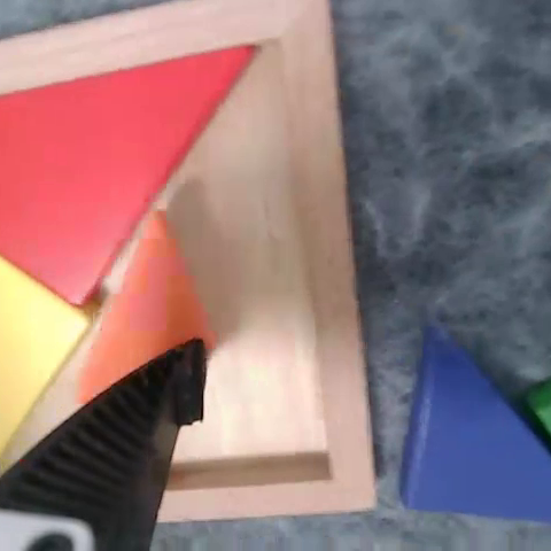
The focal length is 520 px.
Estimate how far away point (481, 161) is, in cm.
10.7
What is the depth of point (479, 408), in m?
0.118
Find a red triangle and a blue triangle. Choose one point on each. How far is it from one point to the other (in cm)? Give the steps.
Red triangle: pixel (49, 172), depth ≈ 11.3 cm
Blue triangle: pixel (475, 459), depth ≈ 12.2 cm
Gap across the image ≈ 11.7 cm
Depth gap = 12.2 − 11.3 = 0.9 cm
Straight-line distance = √(gap across the image² + depth gap²) = √(11.7² + 0.9²) = 11.7 cm
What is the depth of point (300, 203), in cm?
10.9
